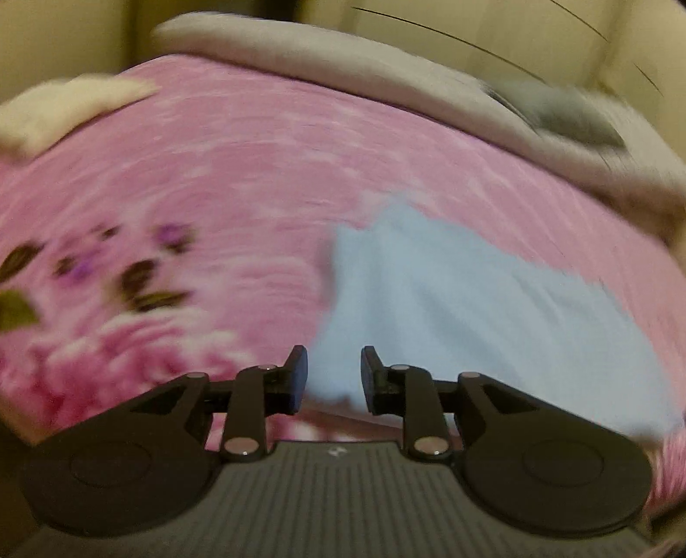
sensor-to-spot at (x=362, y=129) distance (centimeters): 58
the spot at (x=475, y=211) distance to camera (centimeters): 48
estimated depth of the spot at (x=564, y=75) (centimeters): 160
